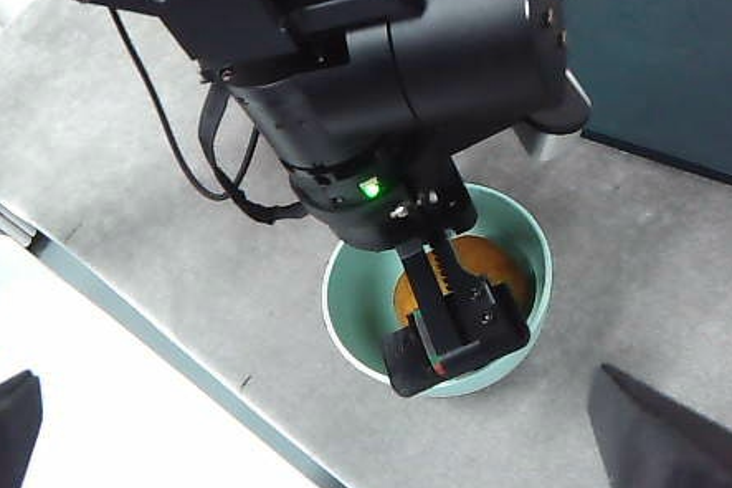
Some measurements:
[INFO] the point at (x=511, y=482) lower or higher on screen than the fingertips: lower
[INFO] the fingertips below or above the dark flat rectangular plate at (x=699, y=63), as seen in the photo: below
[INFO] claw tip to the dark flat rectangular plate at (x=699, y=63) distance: 422 mm
